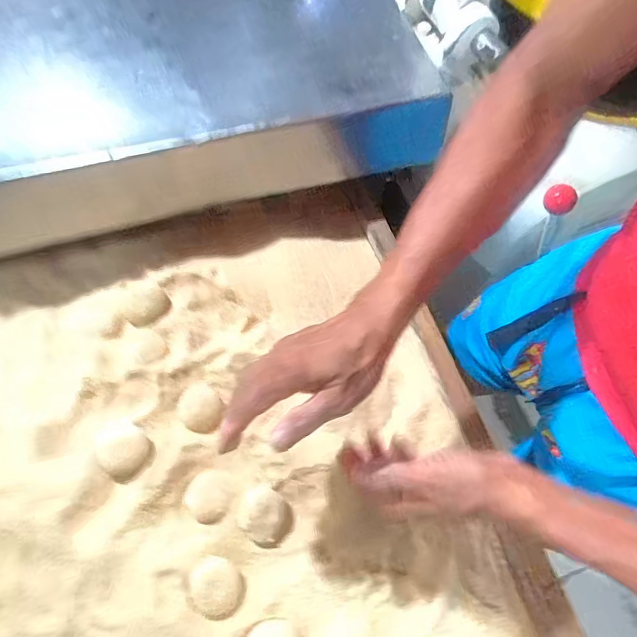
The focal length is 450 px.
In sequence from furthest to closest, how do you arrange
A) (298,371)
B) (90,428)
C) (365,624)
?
(90,428) → (365,624) → (298,371)

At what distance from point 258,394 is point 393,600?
0.28 m

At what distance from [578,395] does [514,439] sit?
0.73 meters

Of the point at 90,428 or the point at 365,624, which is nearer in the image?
the point at 365,624

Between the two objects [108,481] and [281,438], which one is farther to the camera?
[108,481]

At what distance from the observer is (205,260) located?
57.4cm

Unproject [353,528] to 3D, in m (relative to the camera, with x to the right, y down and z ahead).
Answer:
(0.037, 0.217, 0.461)

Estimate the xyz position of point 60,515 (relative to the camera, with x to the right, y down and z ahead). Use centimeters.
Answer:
(-26.3, 20.1, 45.4)

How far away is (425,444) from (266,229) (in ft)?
1.13

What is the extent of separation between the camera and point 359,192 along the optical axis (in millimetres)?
610

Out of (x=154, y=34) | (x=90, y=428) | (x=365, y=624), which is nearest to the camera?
(x=365, y=624)

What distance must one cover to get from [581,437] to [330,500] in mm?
260

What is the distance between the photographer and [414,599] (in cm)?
44.9

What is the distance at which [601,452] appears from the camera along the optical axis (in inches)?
16.73

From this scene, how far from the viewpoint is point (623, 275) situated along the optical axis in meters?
0.34

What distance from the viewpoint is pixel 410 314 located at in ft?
1.14

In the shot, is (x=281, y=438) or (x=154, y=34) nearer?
(x=281, y=438)

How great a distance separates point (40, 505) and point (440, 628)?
1.400 ft

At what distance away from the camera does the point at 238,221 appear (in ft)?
1.97

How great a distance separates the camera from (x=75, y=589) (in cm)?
43.6

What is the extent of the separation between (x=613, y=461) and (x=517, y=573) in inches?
5.99

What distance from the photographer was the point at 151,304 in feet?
1.81

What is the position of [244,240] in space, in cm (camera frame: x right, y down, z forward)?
(-10.0, -10.7, 60.7)
